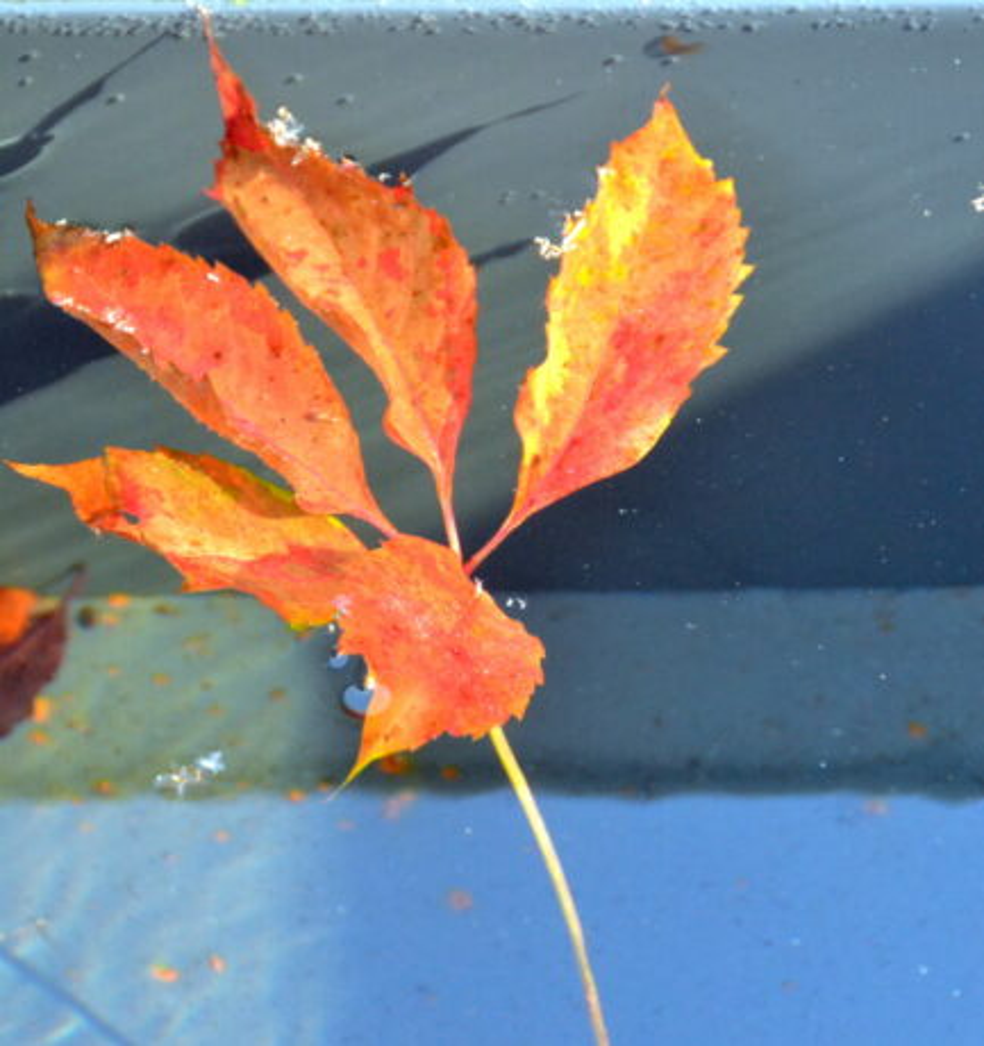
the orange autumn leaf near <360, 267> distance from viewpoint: 34.0 cm
